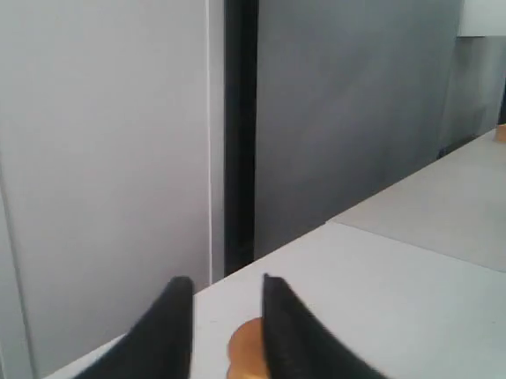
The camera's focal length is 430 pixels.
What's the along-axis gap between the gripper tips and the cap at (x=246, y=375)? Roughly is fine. 0.05m from the fingertips.
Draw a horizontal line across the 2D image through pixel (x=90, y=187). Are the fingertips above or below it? In the 2D image, the fingertips are below pixel (x=90, y=187).
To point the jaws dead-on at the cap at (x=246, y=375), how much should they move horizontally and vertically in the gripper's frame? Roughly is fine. It's 0.01m right and 0.07m down in the gripper's frame.
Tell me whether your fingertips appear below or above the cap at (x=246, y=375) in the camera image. The fingertips appear above the cap at (x=246, y=375) in the camera image.
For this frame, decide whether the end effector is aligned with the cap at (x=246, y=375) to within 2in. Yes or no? no
